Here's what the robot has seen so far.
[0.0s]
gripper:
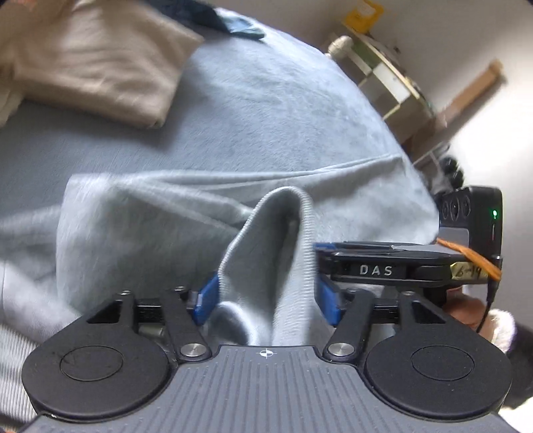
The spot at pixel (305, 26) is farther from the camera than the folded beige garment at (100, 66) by 1117 millimeters.
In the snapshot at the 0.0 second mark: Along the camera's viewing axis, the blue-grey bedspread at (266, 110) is 391 millimeters out.
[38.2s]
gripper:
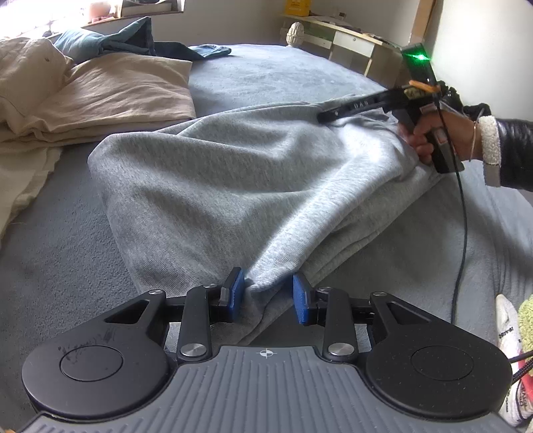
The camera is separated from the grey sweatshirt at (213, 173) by 193 millimeters.
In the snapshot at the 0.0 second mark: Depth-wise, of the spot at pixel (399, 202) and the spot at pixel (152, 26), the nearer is the spot at pixel (152, 26).
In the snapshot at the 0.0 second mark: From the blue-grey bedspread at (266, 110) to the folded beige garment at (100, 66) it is 271 millimeters.
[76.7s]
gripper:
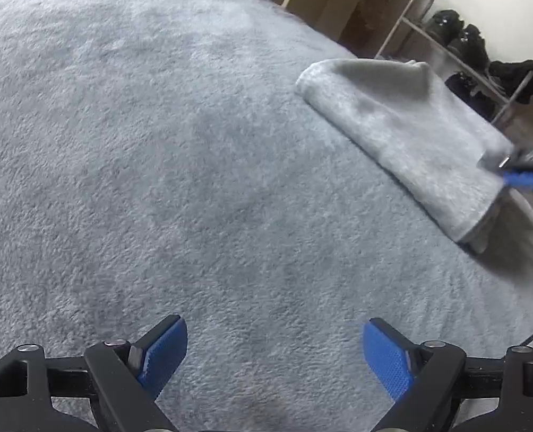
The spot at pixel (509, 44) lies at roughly 1137 millimeters from the camera.
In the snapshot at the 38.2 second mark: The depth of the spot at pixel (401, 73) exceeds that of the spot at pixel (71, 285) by 1193 millimeters.
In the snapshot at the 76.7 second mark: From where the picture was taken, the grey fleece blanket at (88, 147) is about 214 millimeters away.
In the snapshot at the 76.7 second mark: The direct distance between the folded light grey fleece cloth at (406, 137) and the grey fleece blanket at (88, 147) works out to 269 millimeters.
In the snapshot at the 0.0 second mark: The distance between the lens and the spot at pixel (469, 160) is 1248 millimeters.
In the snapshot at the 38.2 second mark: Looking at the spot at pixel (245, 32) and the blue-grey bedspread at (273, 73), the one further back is the spot at pixel (245, 32).
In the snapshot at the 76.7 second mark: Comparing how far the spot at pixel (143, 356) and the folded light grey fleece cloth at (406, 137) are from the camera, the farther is the folded light grey fleece cloth at (406, 137).
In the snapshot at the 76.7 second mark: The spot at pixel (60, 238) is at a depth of 170 millimeters.
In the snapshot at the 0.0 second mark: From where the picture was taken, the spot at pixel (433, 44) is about 1207 millimeters away.
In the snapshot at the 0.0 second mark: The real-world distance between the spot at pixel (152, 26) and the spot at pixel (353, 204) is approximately 391 millimeters.
